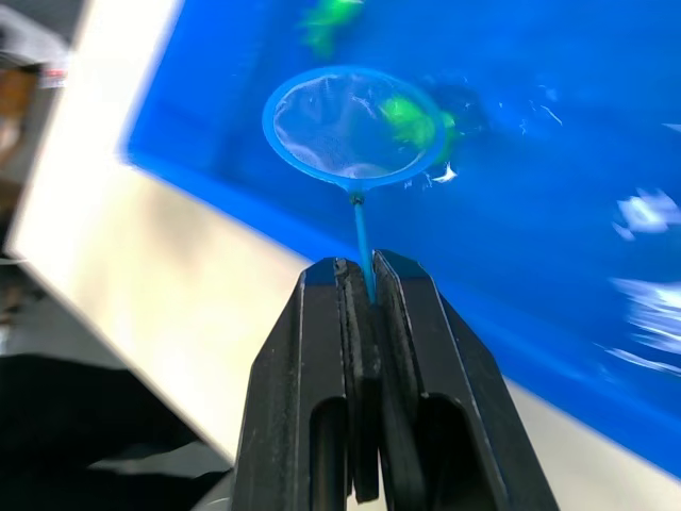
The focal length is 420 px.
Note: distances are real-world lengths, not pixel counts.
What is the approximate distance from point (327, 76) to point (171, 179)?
98 millimetres

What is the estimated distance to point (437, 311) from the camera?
0.221 ft

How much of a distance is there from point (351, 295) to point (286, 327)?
1.2 cm

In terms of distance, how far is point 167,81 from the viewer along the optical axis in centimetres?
22.9

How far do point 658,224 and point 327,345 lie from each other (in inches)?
5.51

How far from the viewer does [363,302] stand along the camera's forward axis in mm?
70

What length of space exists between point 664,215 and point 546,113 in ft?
0.200

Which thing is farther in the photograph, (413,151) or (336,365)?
(413,151)

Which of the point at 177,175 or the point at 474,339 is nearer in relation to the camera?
the point at 474,339

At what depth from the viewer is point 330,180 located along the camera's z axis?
166mm

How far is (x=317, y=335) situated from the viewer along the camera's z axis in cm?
6.4

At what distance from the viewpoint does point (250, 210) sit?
0.614 feet

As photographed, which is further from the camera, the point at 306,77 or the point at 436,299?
the point at 306,77

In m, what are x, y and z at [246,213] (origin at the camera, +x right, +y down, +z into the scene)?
(-0.042, -0.017, 0.186)

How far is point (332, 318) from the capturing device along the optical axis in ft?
0.217

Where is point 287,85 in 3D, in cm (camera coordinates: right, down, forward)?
(-2.3, -7.3, 18.3)

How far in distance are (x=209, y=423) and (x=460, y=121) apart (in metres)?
0.246

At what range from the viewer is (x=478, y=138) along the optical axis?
18.7 centimetres

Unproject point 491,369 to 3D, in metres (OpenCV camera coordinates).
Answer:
(0.022, 0.017, 0.060)

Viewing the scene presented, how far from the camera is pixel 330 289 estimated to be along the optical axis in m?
0.073

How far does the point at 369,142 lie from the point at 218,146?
0.124m
